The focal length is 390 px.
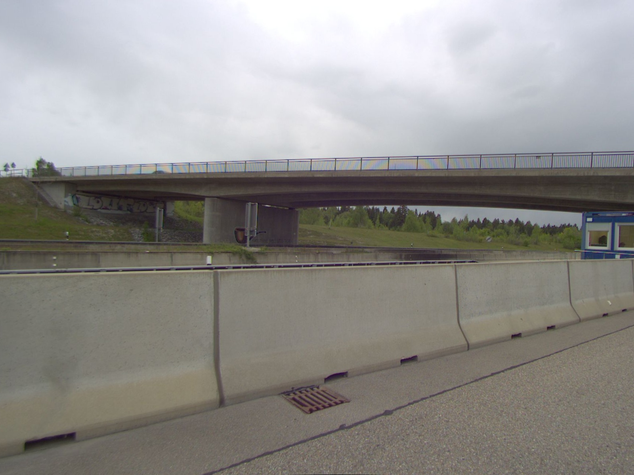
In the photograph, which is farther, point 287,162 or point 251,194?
point 251,194

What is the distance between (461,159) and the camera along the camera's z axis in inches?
1209

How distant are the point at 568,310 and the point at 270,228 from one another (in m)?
43.3

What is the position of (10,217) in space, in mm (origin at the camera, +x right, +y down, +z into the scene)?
(-34049, -2133, 45612)

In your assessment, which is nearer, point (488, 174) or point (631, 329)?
point (631, 329)

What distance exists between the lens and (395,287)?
4.89 m

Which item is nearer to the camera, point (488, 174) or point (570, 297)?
point (570, 297)

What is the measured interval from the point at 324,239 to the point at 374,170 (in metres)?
27.5

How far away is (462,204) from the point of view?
42123 millimetres

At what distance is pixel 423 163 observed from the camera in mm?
32076

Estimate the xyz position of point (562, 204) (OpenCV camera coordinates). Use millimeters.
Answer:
(21989, -2814, 33679)

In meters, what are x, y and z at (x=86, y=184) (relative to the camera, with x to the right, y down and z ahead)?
(-30.97, -6.91, 54.51)

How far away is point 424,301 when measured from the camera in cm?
514

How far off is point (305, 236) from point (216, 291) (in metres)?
65.2

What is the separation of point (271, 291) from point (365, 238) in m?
69.3

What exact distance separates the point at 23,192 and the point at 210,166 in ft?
95.4

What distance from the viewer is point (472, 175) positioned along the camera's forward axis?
99.3 feet

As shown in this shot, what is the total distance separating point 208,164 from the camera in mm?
42232

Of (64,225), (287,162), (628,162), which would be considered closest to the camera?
(628,162)

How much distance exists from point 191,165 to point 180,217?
22742 mm

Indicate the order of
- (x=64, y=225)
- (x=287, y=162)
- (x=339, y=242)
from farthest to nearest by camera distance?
(x=339, y=242) → (x=64, y=225) → (x=287, y=162)

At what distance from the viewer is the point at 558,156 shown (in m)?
27.8

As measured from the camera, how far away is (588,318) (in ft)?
24.5
